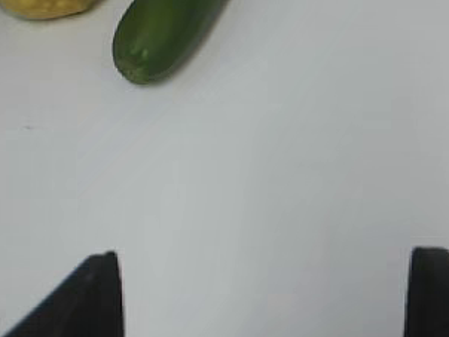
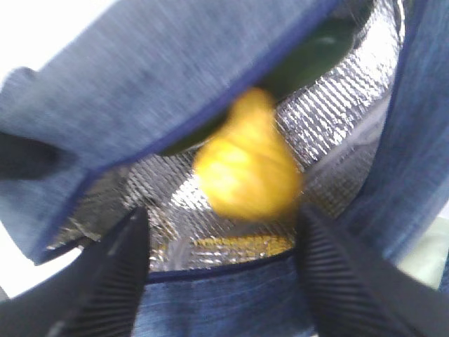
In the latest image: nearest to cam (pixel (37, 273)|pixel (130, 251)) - Pixel (130, 251)
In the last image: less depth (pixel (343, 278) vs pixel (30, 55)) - Pixel (343, 278)
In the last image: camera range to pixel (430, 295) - 6.9cm
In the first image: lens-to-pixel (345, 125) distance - 40.0cm
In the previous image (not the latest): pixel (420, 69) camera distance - 41.9cm
